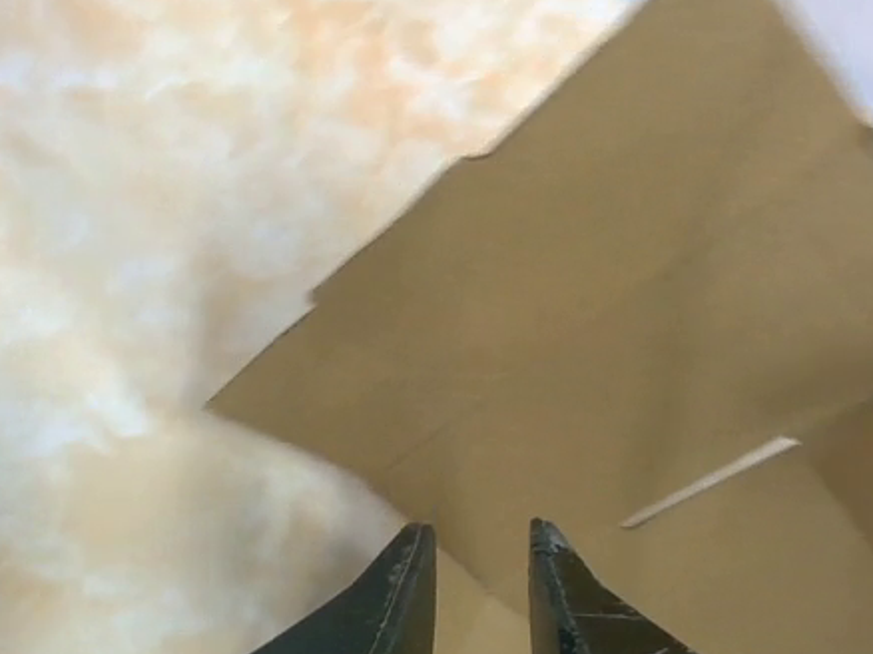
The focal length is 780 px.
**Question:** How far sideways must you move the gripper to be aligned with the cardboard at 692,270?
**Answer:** right: 5.1 cm

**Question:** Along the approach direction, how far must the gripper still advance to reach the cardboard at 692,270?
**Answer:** 7.1 cm

